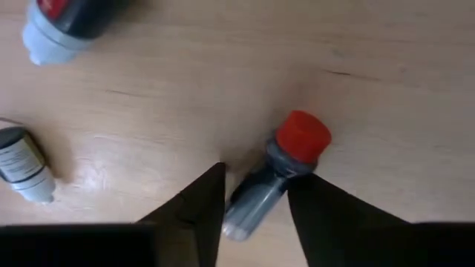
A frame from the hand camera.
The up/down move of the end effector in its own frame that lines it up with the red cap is 2.7 centimetres up.
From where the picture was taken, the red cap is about 7.8 centimetres away.
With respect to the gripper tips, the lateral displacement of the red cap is 1.2 centimetres right.
